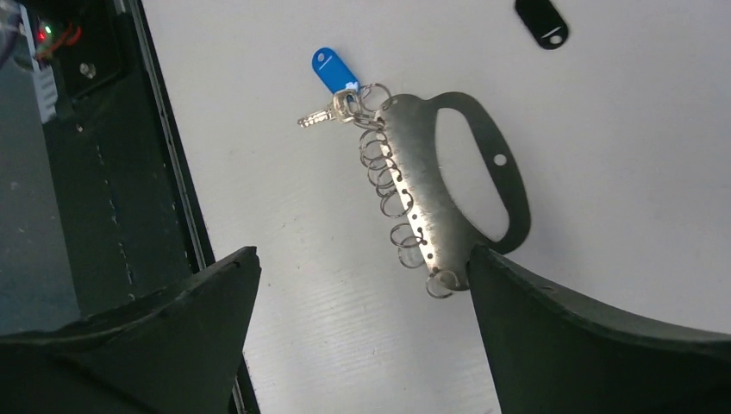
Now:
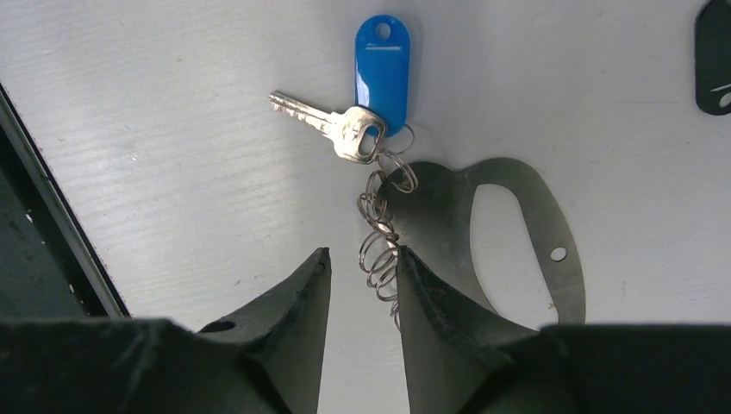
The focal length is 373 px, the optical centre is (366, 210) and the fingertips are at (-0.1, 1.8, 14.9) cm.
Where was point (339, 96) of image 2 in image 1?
[327, 95]
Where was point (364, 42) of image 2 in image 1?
[317, 67]
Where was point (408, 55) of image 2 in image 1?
[338, 57]
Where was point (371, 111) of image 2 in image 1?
[340, 90]
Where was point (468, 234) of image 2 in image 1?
[434, 143]
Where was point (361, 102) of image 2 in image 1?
[334, 90]
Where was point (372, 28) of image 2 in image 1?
[316, 59]
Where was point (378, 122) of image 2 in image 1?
[349, 91]
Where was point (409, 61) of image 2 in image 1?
[341, 60]
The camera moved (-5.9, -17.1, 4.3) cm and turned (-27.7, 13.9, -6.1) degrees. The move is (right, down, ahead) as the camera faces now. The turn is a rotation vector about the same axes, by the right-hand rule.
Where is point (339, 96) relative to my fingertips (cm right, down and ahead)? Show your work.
Match in image 1: (327, 95)
Lens distortion: small
Without the rotation = (327, 95) rotated by (27.7, -13.9, 6.1) degrees = (227, -193)
Parallax in y = -193 - 96 = -289 px
Pixels from centre = -193 - 210 = -403 px
Depth = (focal length × move down - pixels from centre × move ahead) / parallax = (373 × (-17.1) - (-403) × 4.3) / (-289) = (-6378.3 - (-1732.9)) / (-289) = -4645.4 / (-289) = 16.1 cm
Right of the camera = (x - centre x) × depth / focal length = (339 - 366) × 16.1 / 373 = -1.2 cm
Down from the camera = (y - centre y) × depth / focal length = (96 - 210) × 16.1 / 373 = -4.9 cm
Offset = (right, down, depth) - fingertips = (-1.2, -4.9, 16.1) - (-0.1, 1.8, 14.9) = (-1.1, -6.7, 1.2) cm
Is that point where the fingertips would close? no
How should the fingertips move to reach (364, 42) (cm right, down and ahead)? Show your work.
Match in image 1: (317, 67)
Lens distortion: small
Without the rotation = (317, 67) rotated by (27.7, -13.9, 6.1) degrees = (211, -256)
Parallax in y = -256 - 42 = -298 px
Pixels from centre = -256 - 210 = -466 px
Depth = (focal length × move down - pixels from centre × move ahead) / parallax = (373 × (-17.1) - (-466) × 4.3) / (-298) = (-6378.3 - (-2003.8)) / (-298) = -4374.5 / (-298) = 14.7 cm
Right of the camera = (x - centre x) × depth / focal length = (364 - 366) × 14.7 / 373 = -0.1 cm
Down from the camera = (y - centre y) × depth / focal length = (42 - 210) × 14.7 / 373 = -6.6 cm
Offset = (right, down, depth) - fingertips = (-0.1, -6.6, 14.7) - (-0.1, 1.8, 14.9) = (0.0, -8.4, -0.2) cm
Is that point where the fingertips would close? no
